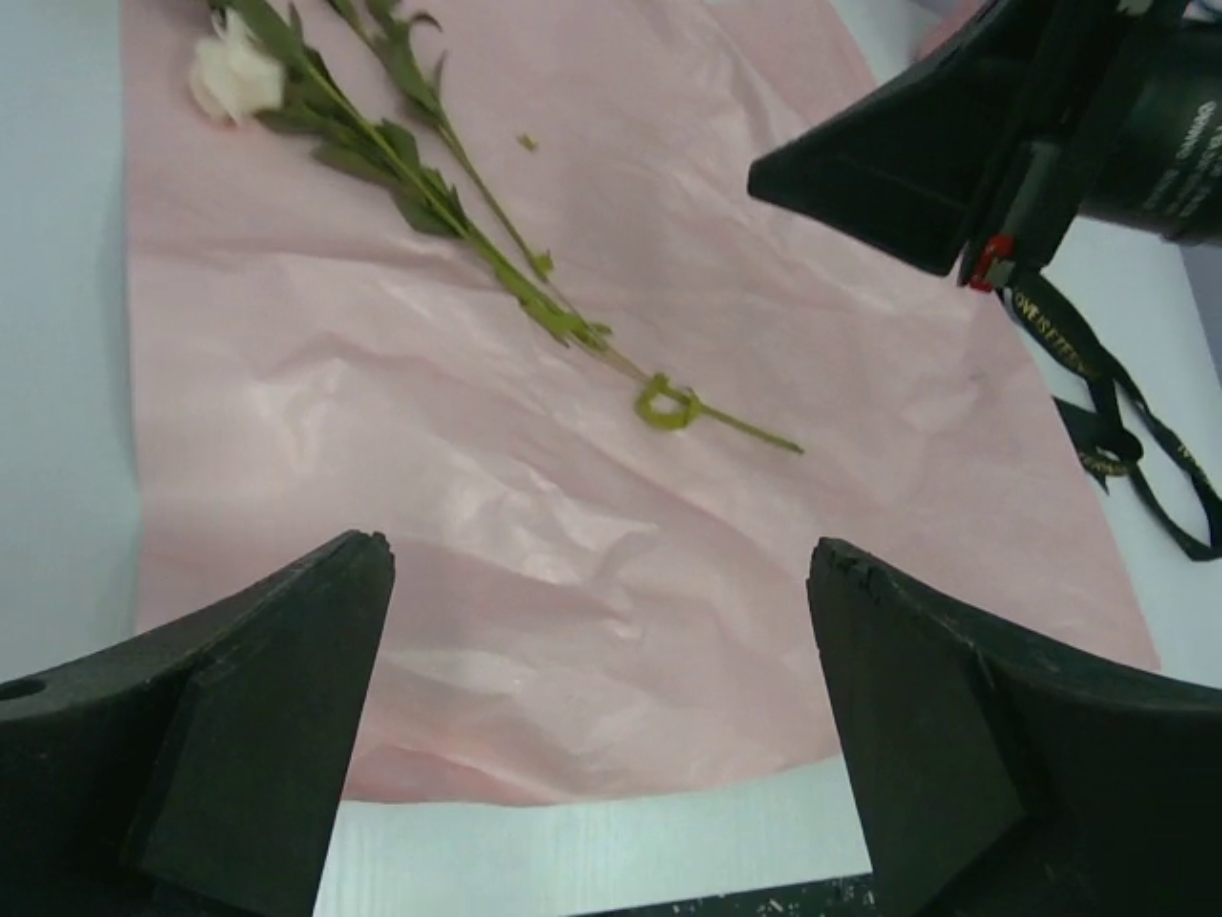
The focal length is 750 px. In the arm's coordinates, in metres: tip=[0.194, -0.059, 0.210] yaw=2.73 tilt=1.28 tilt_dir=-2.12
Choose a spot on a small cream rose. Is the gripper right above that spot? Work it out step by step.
Small cream rose: pixel (235, 81)
Spot straight below the gripper: (401, 655)
Gap right in the image ≈ -0.104 m
Gap up in the image ≈ 0.247 m
Image right, in the arm's axes = (cos(yaw), sin(yaw)) = (cos(2.73), sin(2.73)) = (-0.916, 0.400)
Image up, in the arm's axes = (-sin(yaw), cos(yaw)) = (-0.400, -0.916)
Move = gap right × image right + gap up × image up = -0.104 × (-0.916, 0.400) + 0.247 × (-0.400, -0.916) = (-0.004, -0.268) m
New position = tip + move = (0.194, -0.059) + (-0.004, -0.268) = (0.190, -0.327) m
Distance to move = √((-0.004)² + (-0.268)²) = 0.268 m
Lined up (within 0.02 m)? 0.268 ≥ 0.02, so no
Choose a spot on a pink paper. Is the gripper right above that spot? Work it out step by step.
Pink paper: pixel (600, 625)
Spot straight below the gripper: (401, 655)
Gap right in the image ≈ 0.090 m
Gap up in the image ≈ 0.019 m
Image right, in the arm's axes = (cos(yaw), sin(yaw)) = (cos(2.73), sin(2.73)) = (-0.916, 0.400)
Image up, in the arm's axes = (-sin(yaw), cos(yaw)) = (-0.400, -0.916)
Move = gap right × image right + gap up × image up = 0.090 × (-0.916, 0.400) + 0.019 × (-0.400, -0.916) = (-0.090, 0.019) m
New position = tip + move = (0.194, -0.059) + (-0.090, 0.019) = (0.104, -0.040) m
Distance to move = √((-0.090)² + 0.019²) = 0.092 m
Lined up (within 0.02 m)? 0.092 ≥ 0.02, so no
